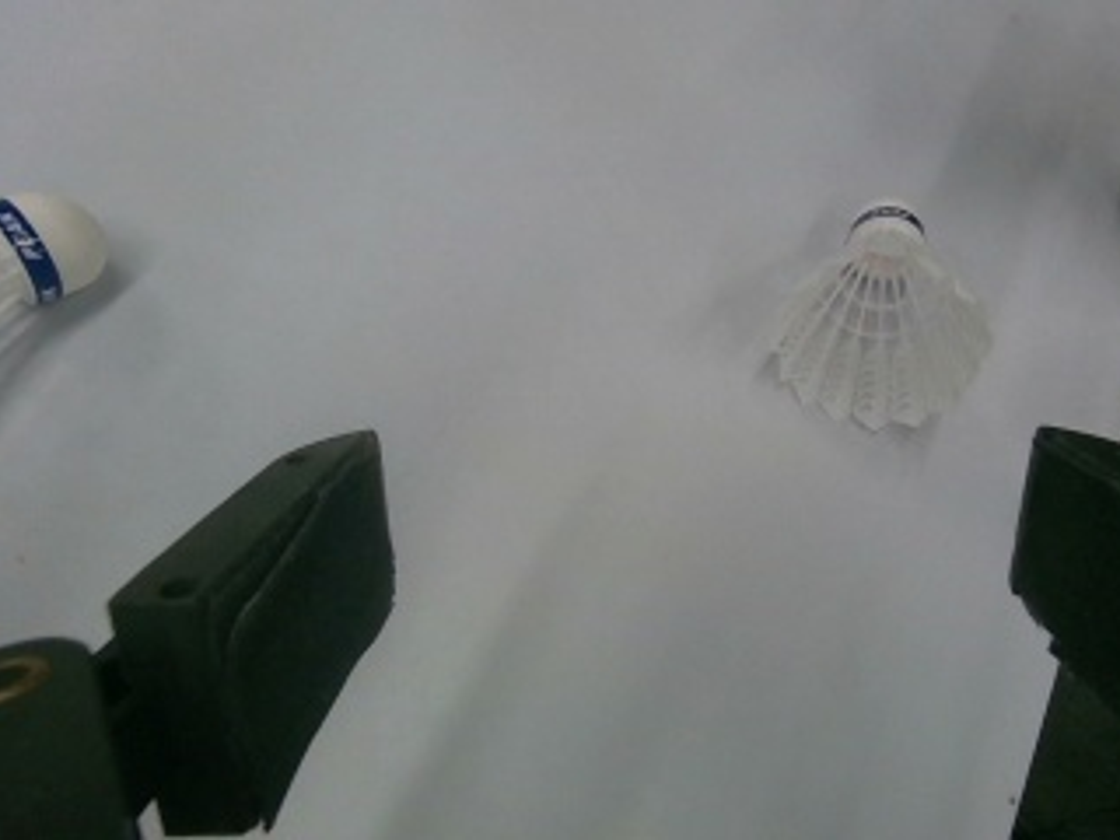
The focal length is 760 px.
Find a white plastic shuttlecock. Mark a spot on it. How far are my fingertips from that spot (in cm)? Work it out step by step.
Where the fingertips would meet: at (691, 471), depth ≈ 11.4 cm
White plastic shuttlecock: at (887, 341), depth ≈ 26.3 cm
Ahead = object depth - fingertip depth = 26.3 - 11.4 = 14.9 cm
Right of the fingertips ≈ 8.1 cm
Down from the fingertips ≈ -3.5 cm
Straight-line distance = sqrt(ahead^2 + right^2 + down^2) = sqrt(14.9^2 + 8.1^2 + (-3.5)^2) = 17.3 cm
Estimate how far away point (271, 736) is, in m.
0.067
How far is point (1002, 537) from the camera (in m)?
0.249
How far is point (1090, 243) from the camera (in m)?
0.314
